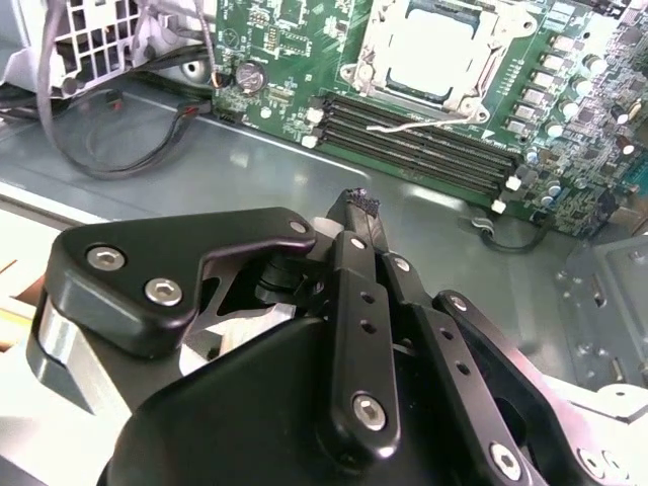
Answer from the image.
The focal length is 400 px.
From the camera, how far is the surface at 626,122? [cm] Relative to the camera, the surface at 626,122 sits at a depth of 24.2 cm.
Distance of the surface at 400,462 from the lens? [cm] By my estimate, the surface at 400,462 is 6.6 cm from the camera.
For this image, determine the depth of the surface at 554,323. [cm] The distance from the camera to the surface at 554,323 comes out to 23.3 cm.
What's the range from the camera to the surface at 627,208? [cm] The distance between the lens and the surface at 627,208 is 25.3 cm.
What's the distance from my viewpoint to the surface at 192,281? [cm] The surface at 192,281 has a depth from the camera of 7.9 cm.
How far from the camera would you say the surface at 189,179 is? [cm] The range from the camera to the surface at 189,179 is 25.5 cm.
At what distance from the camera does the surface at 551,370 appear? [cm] The camera depth at the surface at 551,370 is 20.6 cm.
